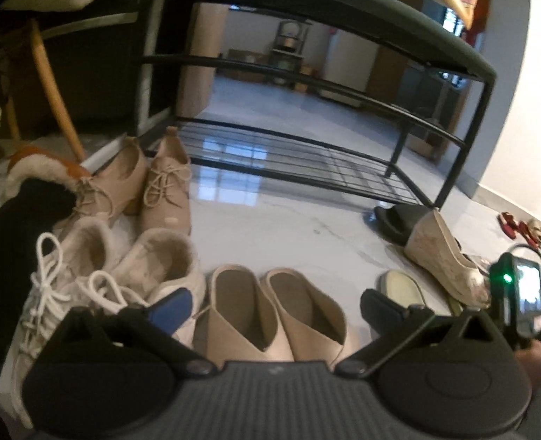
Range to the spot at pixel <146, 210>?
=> 367 mm
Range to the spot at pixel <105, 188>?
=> 315 mm
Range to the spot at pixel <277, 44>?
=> 2389 mm
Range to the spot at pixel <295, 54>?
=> 2418 mm
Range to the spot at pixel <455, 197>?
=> 981 mm
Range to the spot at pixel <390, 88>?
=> 2274 mm
